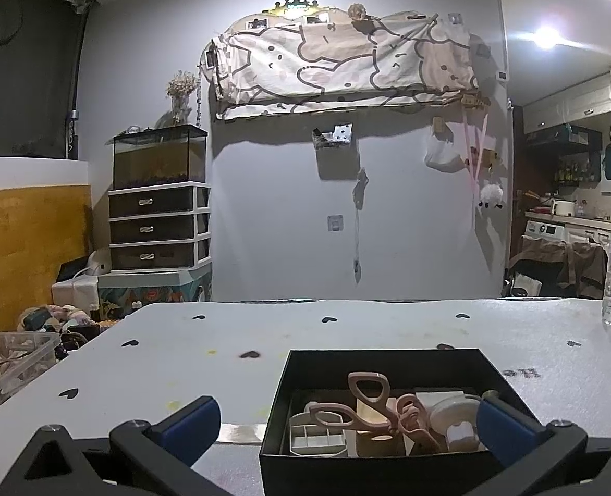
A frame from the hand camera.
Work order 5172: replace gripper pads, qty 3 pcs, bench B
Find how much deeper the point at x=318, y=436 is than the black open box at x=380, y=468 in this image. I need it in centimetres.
9.0 cm
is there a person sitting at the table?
No, nobody's there
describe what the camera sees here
A gripper is over a white table with heart marks and an open container of small items, with a grey wall, a drawer unit and a kitchen area behind.
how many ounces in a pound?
There are 16 ounces in a pound.
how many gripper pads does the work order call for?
It calls for 3 pcs.
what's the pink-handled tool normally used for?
Cutting things like paper
